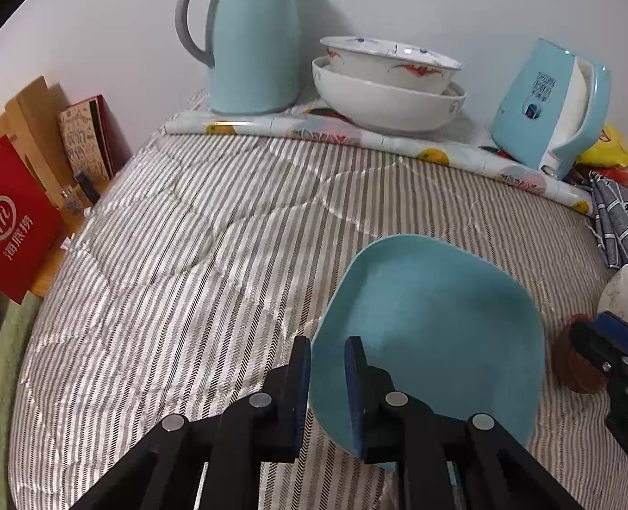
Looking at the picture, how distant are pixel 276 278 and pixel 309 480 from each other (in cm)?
13.8

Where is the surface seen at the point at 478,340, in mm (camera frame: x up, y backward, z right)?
(-51, -146, 99)

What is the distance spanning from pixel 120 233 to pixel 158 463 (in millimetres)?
245

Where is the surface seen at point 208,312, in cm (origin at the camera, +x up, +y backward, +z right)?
(-3.9, -18.7, -7.4)

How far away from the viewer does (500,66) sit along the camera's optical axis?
1.031 ft

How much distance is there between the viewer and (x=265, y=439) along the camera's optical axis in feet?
0.21

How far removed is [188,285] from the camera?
7.82 inches

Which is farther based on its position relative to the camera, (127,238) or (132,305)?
(127,238)

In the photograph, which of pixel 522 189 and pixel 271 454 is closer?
pixel 271 454

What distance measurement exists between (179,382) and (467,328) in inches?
7.31

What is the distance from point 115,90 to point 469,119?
704 mm

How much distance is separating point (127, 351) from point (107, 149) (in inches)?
23.37

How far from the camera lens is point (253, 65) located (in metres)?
0.28

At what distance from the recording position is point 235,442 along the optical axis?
0.06m

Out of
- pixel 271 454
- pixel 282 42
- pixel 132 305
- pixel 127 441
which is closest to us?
pixel 271 454

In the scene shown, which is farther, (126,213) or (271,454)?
(126,213)

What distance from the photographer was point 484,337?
146mm

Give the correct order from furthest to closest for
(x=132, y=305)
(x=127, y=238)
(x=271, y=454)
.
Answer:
(x=127, y=238)
(x=132, y=305)
(x=271, y=454)

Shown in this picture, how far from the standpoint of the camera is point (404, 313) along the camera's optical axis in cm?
16.1

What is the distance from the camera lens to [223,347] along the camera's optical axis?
17.3 centimetres

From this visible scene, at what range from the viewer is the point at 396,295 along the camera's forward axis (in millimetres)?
169

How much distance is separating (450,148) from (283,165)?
18.6cm

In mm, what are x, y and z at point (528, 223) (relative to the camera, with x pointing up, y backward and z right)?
(40, -252, 240)
